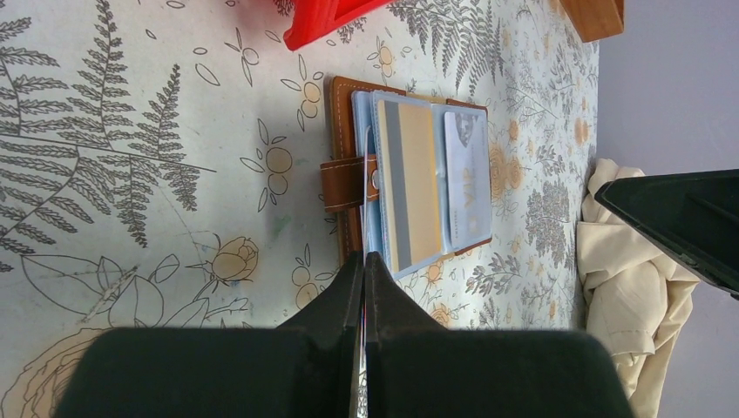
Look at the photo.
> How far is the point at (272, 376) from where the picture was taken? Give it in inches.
Close to 1.2 in.
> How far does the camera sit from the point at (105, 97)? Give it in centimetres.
Roughly 11.0 cm from the viewpoint.
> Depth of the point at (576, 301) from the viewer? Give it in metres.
Looks like 0.509 m.
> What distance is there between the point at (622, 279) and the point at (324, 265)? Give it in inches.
Just about 18.1 in.
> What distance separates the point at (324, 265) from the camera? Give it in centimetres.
17.5 cm or so.
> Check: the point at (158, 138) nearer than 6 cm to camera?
no
